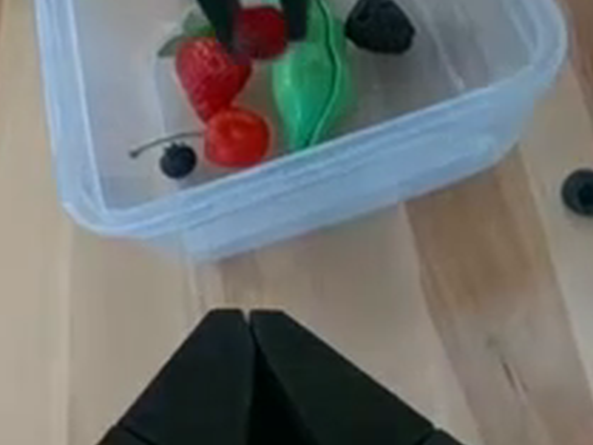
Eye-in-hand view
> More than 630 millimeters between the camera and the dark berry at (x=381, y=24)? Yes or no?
no
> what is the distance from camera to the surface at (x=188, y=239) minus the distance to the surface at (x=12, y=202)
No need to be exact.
-61 millimeters
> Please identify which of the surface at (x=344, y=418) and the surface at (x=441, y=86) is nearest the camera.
the surface at (x=344, y=418)
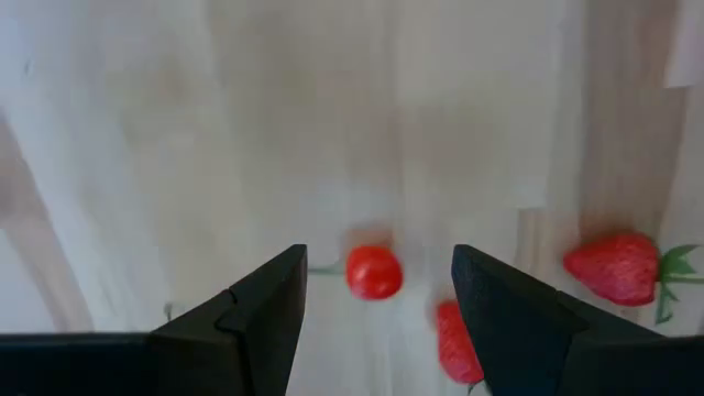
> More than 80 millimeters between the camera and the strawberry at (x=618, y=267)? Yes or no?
yes
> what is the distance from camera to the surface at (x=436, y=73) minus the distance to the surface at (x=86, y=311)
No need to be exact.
-35 millimeters
